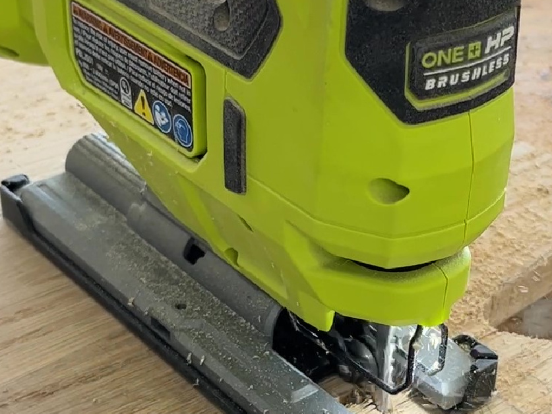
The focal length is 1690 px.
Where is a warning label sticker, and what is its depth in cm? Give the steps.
Position in the image: (134, 75)
Edges: (70, 12), (193, 128)
Apparent span = √((193 − 70)² + (128 − 12)²) = 169 px
Physical span ≈ 6.3 cm
Depth = focal length × physical span / apparent span = 1690 × 6.3 / 169 = 63.0 cm
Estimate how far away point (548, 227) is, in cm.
73.6
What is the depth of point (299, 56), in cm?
54.9
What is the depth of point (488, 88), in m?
0.554
